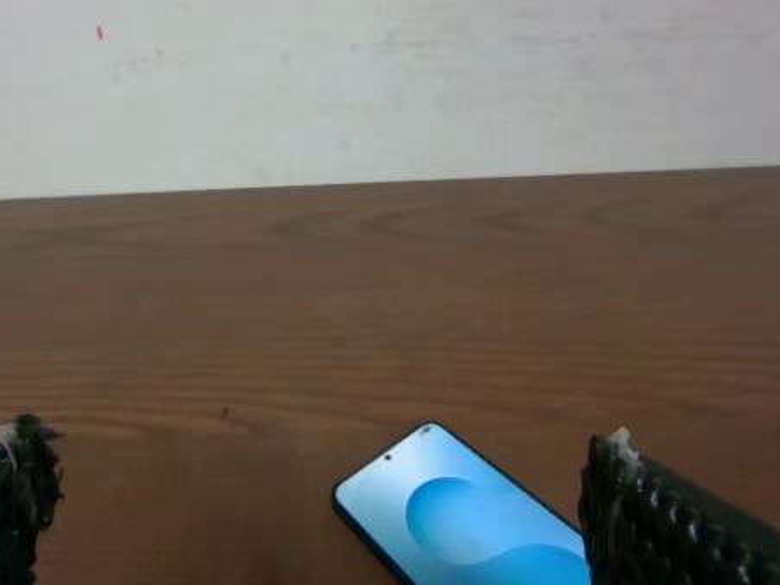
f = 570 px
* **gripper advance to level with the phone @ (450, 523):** 10.8 cm.
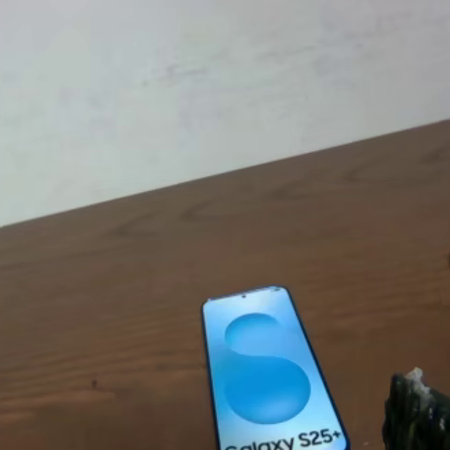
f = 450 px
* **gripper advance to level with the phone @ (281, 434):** 11.4 cm.
